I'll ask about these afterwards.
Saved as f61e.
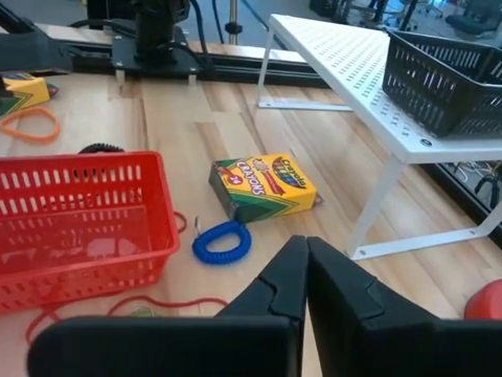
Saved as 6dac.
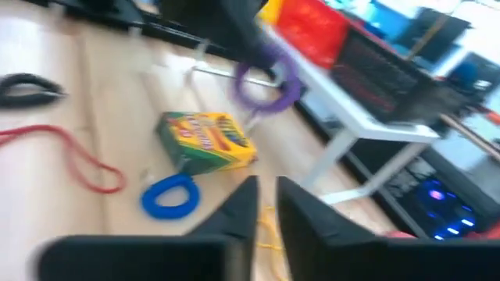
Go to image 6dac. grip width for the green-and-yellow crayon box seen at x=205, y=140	4.2 inches
